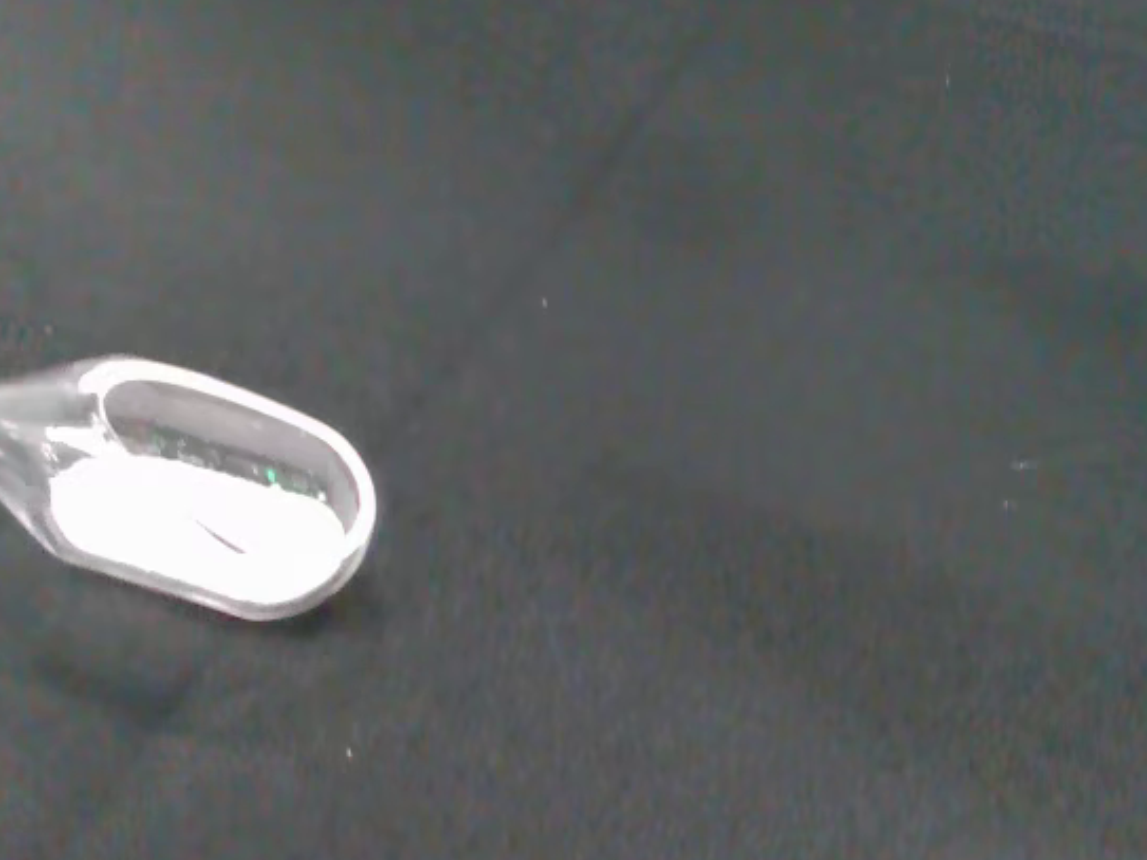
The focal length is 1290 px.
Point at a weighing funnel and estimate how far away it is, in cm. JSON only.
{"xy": [205, 508], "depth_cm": 21.4}
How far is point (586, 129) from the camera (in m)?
0.356
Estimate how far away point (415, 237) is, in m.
0.307
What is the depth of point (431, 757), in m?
0.201
